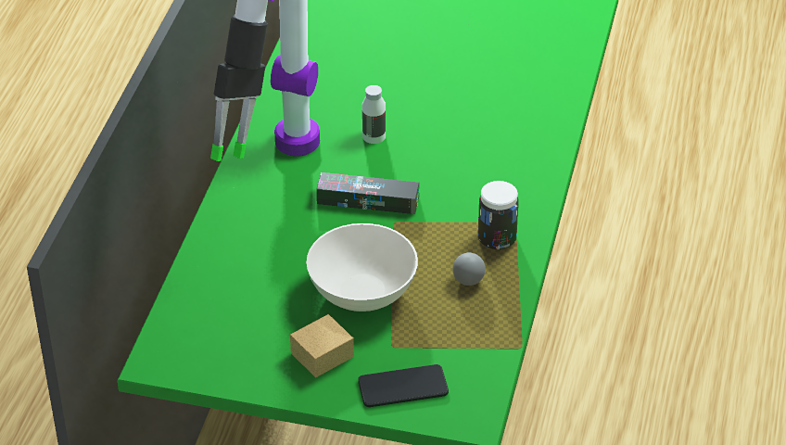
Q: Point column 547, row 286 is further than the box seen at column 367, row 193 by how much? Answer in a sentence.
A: From the camera, point column 547, row 286 is more distant than the box seen at column 367, row 193 by 1.03 m.
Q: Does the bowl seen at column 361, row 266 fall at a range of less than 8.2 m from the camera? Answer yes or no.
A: Yes.
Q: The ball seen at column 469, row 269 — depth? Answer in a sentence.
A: The ball seen at column 469, row 269 is at a depth of 3.34 m.
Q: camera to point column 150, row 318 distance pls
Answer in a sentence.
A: The distance from the camera to point column 150, row 318 comes out to 3.33 m.
